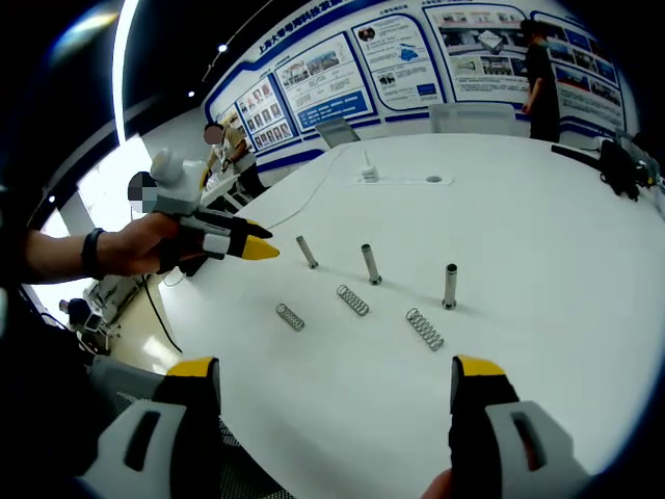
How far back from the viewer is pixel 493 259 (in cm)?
23.9

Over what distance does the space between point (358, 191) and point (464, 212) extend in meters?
0.276

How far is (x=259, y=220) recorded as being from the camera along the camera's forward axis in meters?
0.621

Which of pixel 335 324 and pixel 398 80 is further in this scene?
pixel 398 80

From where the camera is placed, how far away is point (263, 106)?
2586mm

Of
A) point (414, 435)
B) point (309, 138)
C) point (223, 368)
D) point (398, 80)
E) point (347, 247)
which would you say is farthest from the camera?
point (309, 138)

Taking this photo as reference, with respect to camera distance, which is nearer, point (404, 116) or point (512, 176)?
point (512, 176)

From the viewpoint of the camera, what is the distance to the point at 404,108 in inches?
68.28

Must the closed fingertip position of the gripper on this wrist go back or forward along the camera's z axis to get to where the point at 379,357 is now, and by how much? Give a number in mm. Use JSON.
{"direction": "forward", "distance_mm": 78}

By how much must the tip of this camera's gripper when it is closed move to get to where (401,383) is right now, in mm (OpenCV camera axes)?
(57, 56, 49)

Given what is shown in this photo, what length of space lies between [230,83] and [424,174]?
3946 millimetres

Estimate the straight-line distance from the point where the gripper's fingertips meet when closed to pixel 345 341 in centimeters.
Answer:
11.2

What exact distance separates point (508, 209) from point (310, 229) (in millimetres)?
403

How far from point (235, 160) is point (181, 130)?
2.906 m

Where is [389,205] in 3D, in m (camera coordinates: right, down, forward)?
(0.108, -0.107, 0.433)

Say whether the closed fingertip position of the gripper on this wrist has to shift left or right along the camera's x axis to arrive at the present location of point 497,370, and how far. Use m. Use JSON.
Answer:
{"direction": "right", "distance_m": 0.075}

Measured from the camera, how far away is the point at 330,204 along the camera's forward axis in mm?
530

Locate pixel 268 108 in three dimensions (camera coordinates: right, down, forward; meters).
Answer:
(-1.005, -2.195, 2.573)

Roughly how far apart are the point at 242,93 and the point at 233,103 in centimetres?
38.2

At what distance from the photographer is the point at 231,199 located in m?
1.987

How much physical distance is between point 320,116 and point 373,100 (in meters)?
0.763

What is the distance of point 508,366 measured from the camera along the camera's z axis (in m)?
0.138

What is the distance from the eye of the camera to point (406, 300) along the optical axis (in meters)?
0.246

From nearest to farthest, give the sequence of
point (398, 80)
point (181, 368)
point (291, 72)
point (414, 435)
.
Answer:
point (181, 368) < point (414, 435) < point (398, 80) < point (291, 72)

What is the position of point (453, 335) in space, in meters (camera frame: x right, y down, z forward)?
(0.119, 0.080, 0.190)

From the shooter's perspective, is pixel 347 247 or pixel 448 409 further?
pixel 347 247

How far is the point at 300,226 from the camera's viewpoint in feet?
1.618
